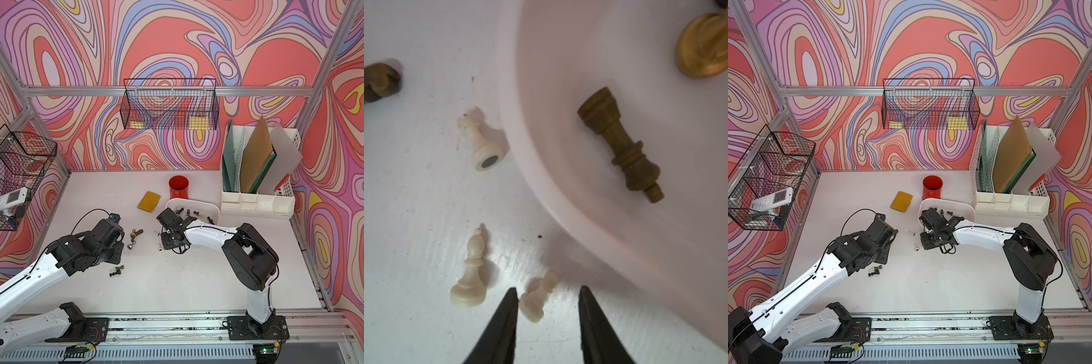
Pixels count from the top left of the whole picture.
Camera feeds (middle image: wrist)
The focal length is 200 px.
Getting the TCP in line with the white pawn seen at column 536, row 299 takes 9 millimetres to the left and 27 millimetres down.
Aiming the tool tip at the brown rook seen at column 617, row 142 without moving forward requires 32 millimetres to the right and 60 millimetres up.
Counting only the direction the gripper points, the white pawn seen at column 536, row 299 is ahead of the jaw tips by 18 millimetres.
